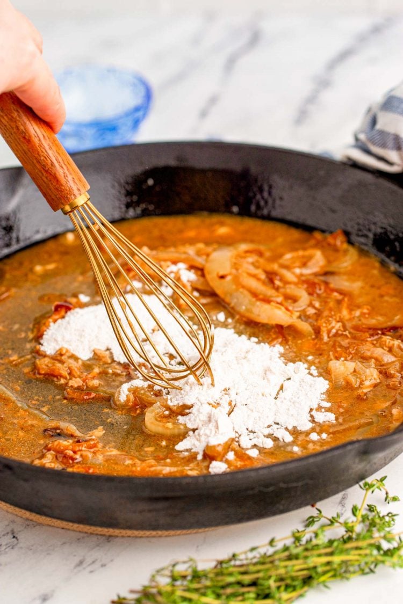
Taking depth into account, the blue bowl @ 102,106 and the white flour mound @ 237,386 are forty-four centimetres apart.
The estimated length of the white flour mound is seventeen centimetres.
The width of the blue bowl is nine centimetres.
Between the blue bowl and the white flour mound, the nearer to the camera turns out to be the white flour mound.
